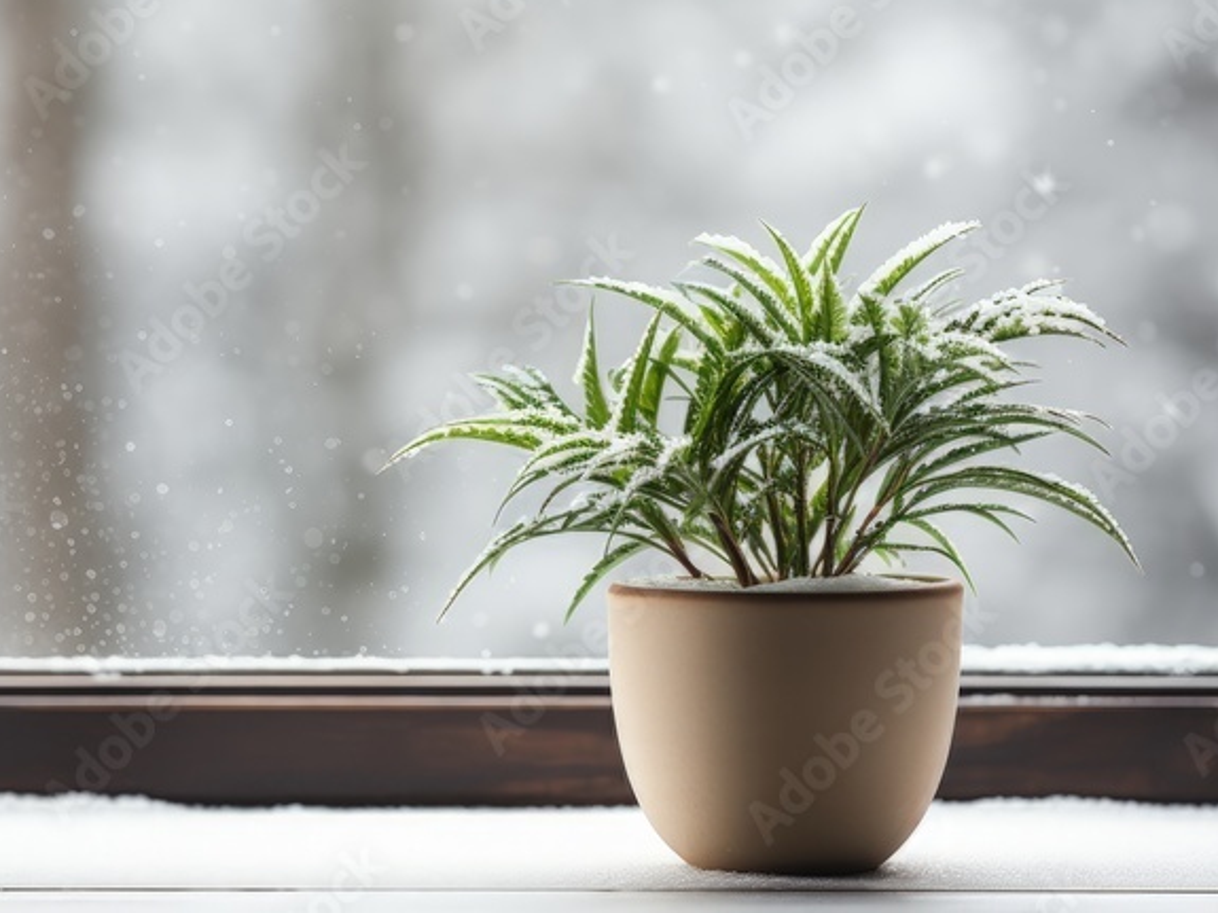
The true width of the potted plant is 286 millimeters.
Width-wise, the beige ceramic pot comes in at 126 millimeters.
